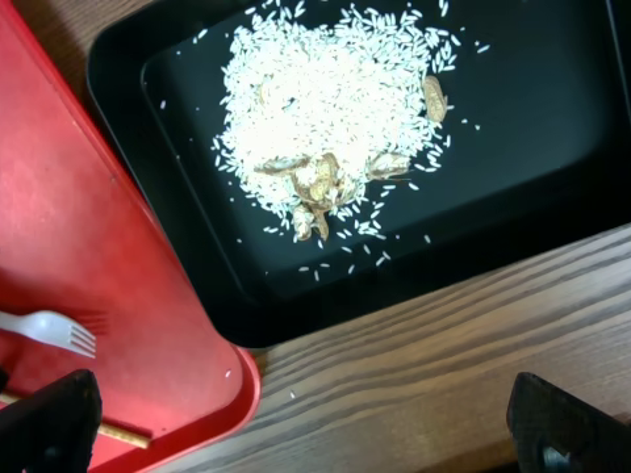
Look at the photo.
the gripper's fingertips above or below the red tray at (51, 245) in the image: below
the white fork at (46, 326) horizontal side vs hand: left
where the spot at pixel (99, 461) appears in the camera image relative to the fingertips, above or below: below
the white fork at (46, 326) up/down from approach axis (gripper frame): down: 10.8 centimetres
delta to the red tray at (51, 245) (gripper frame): left: 16.8 centimetres, down: 5.1 centimetres and forward: 17.9 centimetres
